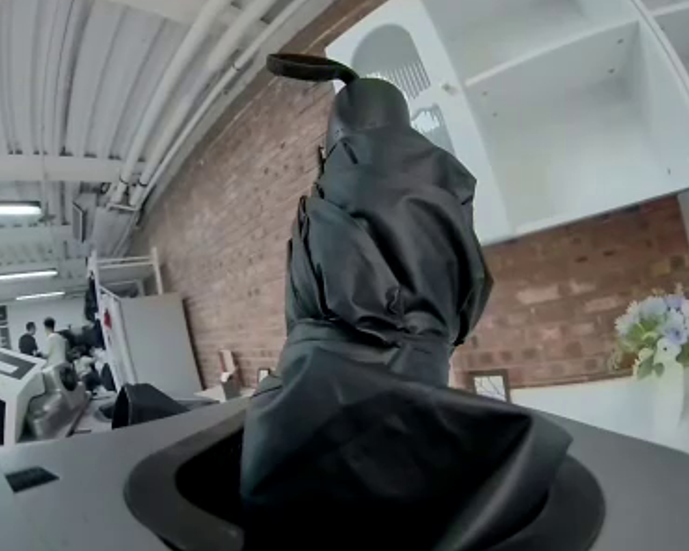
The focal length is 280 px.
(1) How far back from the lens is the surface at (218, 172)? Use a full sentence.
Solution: The surface at (218, 172) is at a depth of 1.65 metres.
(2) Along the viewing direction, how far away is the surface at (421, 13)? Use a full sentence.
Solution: Relative to the camera, the surface at (421, 13) sits at a depth of 0.47 metres.
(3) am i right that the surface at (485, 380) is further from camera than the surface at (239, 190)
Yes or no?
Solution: No.
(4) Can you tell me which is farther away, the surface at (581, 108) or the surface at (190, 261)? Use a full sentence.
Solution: In this photo, of the surface at (581, 108) and the surface at (190, 261), the more distant one is the surface at (190, 261).
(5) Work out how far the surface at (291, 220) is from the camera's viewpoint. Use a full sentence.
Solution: The camera's distance to the surface at (291, 220) comes out to 1.26 metres.
